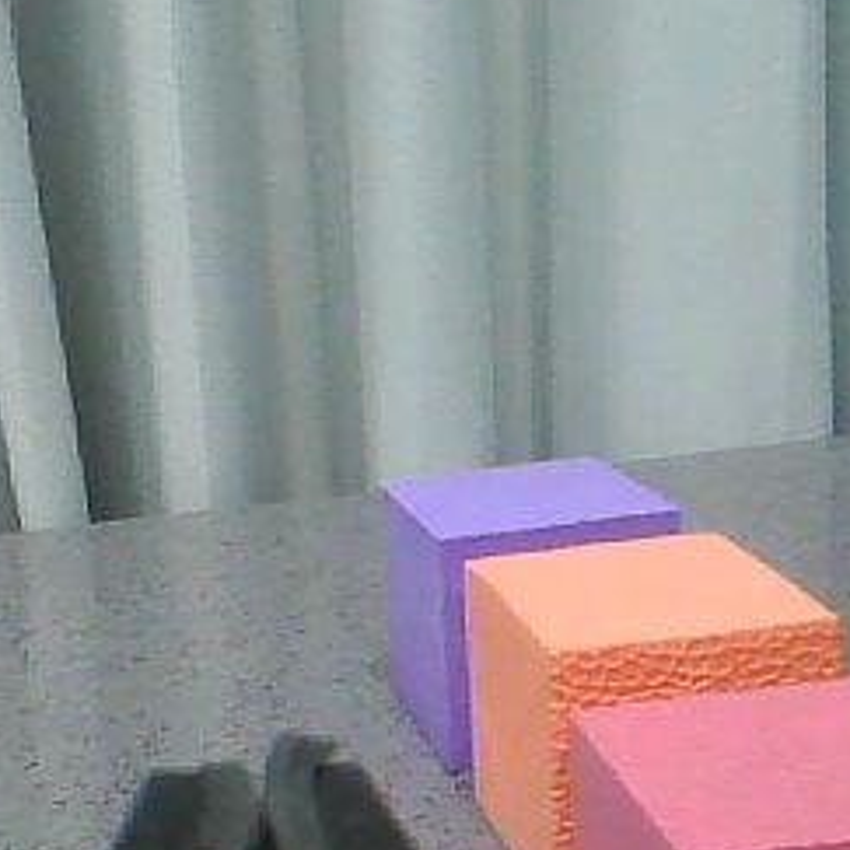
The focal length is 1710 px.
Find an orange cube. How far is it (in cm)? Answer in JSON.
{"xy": [655, 613], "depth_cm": 34.4}
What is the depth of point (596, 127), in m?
0.69
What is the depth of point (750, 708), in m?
0.30
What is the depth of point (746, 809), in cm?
25.9
